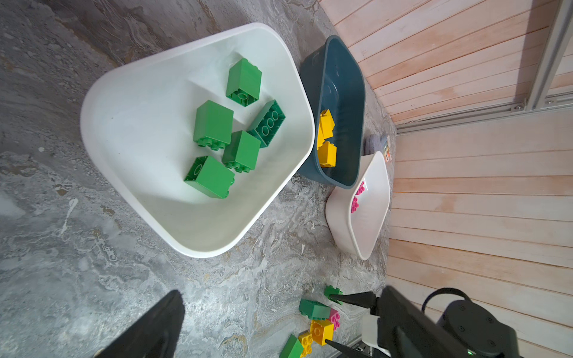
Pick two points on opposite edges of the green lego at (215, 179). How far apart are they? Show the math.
Real span ≈ 4.8 cm
Opposite edges: (192, 166), (229, 187)
Span in pixels = √((229 − 192)² + (187 − 166)²) = 43 px
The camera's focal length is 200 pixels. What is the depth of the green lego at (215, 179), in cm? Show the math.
Distance = focal length × real span / span in pixels = 200 × 4.8 / 43 = 22.3 cm
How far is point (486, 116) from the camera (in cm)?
68.8
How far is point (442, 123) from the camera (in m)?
0.774
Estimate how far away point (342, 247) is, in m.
0.459
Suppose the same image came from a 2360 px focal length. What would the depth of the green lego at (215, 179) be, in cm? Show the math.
Distance = focal length × real span / span in pixels = 2360 × 4.8 / 43 = 263.4 cm
